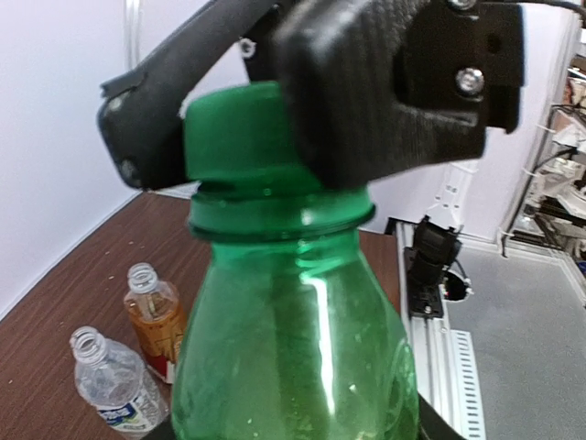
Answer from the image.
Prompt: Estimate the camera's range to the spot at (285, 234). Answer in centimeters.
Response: The spot at (285, 234) sits about 5.5cm away.

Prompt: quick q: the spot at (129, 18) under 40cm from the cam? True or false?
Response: false

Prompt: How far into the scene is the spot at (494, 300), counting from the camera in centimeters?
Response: Estimated at 53.7cm.

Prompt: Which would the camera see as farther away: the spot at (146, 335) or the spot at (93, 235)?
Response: That would be the spot at (93, 235).

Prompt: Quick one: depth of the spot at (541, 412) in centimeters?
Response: Depth: 32.3cm.

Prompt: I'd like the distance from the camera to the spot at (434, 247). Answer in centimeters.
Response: Its depth is about 49.1cm.

